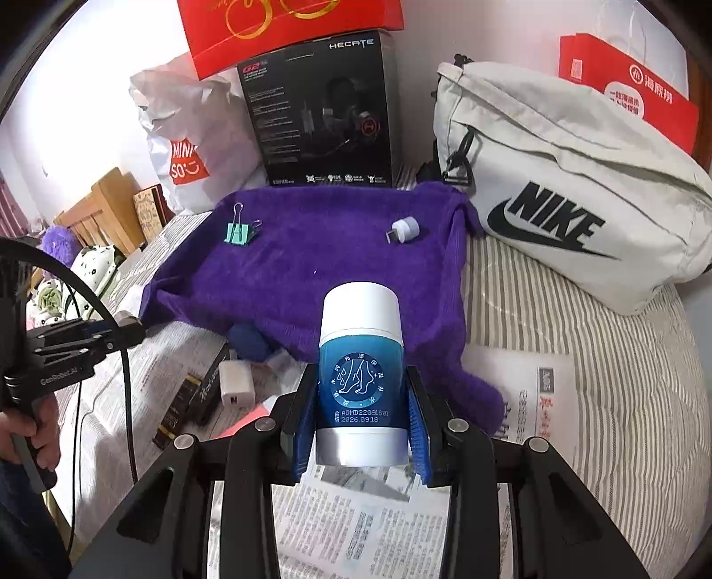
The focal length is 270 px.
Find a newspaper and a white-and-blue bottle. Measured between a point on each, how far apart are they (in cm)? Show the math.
Newspaper: pixel (352, 523), depth ≈ 13.2 cm
White-and-blue bottle: pixel (362, 407), depth ≈ 8.3 cm
Gap across the image ≈ 10.5 cm
Depth gap = 13.2 − 8.3 = 4.9 cm
Straight-line distance = √(gap across the image² + depth gap²) = √(10.5² + 4.9²) = 11.6 cm
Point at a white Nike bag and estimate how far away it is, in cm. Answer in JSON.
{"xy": [572, 179], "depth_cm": 16.9}
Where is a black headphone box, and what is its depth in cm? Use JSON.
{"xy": [322, 101], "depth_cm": 28.3}
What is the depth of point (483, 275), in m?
0.251
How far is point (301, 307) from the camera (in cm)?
24.4
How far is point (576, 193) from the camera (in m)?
0.169
